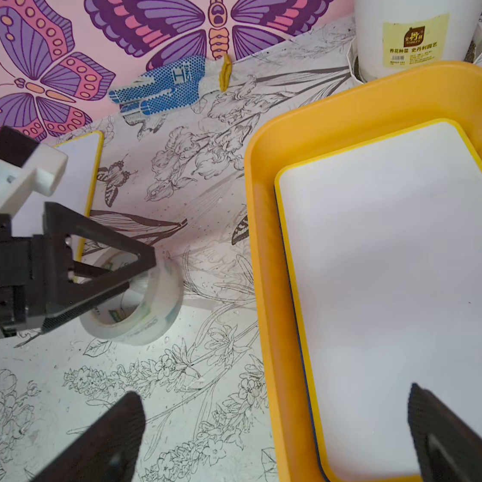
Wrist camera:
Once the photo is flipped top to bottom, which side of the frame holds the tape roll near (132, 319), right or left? Left
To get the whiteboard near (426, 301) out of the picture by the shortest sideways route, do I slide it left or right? Right
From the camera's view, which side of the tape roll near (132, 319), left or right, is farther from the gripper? Left
